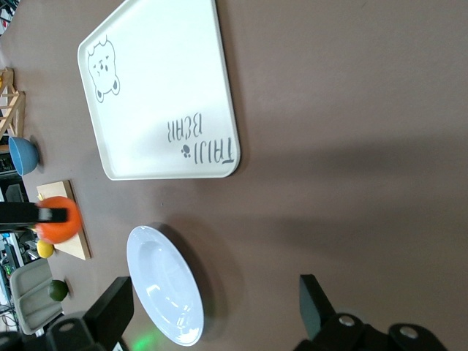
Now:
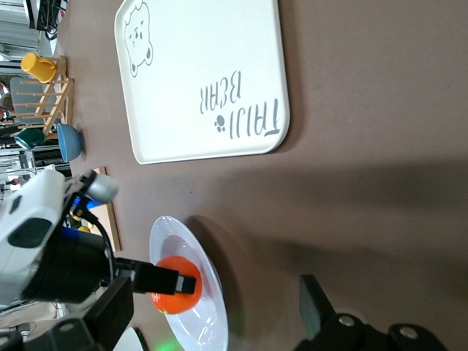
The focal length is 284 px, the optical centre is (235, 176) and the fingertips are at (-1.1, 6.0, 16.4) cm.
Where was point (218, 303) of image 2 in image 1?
[192, 292]
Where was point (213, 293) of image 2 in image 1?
[188, 284]
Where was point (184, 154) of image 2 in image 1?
[154, 174]
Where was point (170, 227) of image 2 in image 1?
[145, 234]
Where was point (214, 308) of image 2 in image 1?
[189, 296]
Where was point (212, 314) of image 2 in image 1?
[188, 302]
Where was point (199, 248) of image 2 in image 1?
[175, 249]
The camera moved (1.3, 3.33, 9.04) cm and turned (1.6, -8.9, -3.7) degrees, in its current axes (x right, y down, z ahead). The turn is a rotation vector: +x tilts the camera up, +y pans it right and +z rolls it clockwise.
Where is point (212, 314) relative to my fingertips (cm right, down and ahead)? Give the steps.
In image 1: (188, 302)
Lens distortion: small
Corrected for the turn = (188, 302) rotated by (-1.6, 8.9, 3.7) degrees = (224, 308)
Shift in x = 224 - 212 = 12 px
Pixels from centre = 224 - 235 = -11 px
Depth = (focal length * move right - pixels from centre * move ahead) / shift = (284 * 1.3 - (-11) * 9.04) / 12 = (369.2 - (-99.44)) / 12 = 468.64 / 12 = 39.1 cm
Right of the camera ~ -3.2 cm
Down from the camera ~ 19.1 cm
From the fingertips = (right, down, depth) - fingertips = (-3.2, 19.1, 39.1) - (-1.1, 6.0, 16.4) = (-2.1, 13.1, 22.7) cm
Between the fingers? no
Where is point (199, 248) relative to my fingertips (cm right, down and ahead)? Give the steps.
In image 1: (175, 249)
Lens distortion: small
Corrected for the turn = (175, 249) rotated by (-1.6, 8.9, 3.7) degrees = (215, 253)
Shift in x = 215 - 199 = 16 px
Pixels from centre = 215 - 235 = -20 px
Depth = (focal length * move right - pixels from centre * move ahead) / shift = (284 * 1.3 - (-20) * 9.04) / 16 = (369.2 - (-180.8)) / 16 = 550 / 16 = 34.4 cm
Right of the camera = (x - centre x) * depth / focal length = (199 - 235) * 34.4 / 284 = -4.4 cm
Down from the camera = (y - centre y) * depth / focal length = (248 - 176) * 34.4 / 284 = 8.7 cm
From the fingertips = (right, down, depth) - fingertips = (-4.4, 8.7, 34.4) - (-1.1, 6.0, 16.4) = (-3.3, 2.7, 18.0) cm
Between the fingers? no
